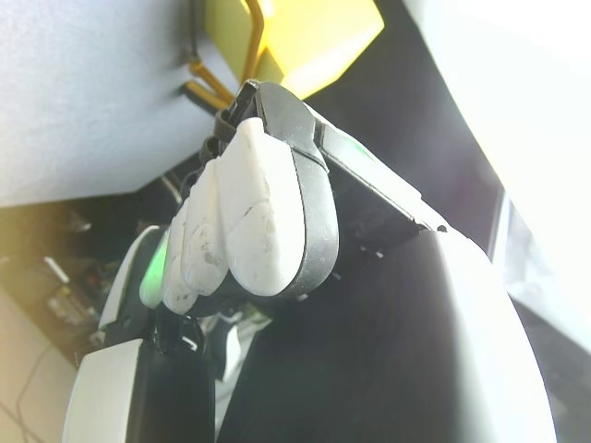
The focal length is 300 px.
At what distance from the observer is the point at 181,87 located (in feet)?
1.257

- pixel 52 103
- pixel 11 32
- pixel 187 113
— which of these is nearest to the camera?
pixel 11 32

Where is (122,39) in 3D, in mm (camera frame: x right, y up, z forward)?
(-156, 158, 240)

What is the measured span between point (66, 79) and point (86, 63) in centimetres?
2.3

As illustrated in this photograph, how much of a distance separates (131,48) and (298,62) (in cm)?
14.6

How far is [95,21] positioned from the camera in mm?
207

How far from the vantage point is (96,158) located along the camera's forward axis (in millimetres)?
419

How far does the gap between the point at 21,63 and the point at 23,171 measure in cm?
18.1

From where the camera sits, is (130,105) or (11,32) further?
(130,105)

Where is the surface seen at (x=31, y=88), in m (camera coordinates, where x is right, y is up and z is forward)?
(-0.218, 0.113, 0.226)

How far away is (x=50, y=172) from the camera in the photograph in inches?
14.62

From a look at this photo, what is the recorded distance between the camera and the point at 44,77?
22.4 centimetres

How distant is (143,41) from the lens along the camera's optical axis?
10.17 inches

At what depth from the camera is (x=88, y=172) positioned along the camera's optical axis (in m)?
0.442

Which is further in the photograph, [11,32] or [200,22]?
[200,22]

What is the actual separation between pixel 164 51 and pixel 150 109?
0.378 ft

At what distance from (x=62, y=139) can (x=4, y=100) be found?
10.9cm

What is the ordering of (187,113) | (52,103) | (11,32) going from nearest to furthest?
(11,32) < (52,103) < (187,113)

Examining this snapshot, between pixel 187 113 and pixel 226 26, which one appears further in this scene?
pixel 187 113

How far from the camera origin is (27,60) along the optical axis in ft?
0.655

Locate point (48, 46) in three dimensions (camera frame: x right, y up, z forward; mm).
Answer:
(-183, 130, 201)

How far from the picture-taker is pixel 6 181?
1.059ft

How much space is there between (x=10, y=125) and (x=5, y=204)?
0.188 metres
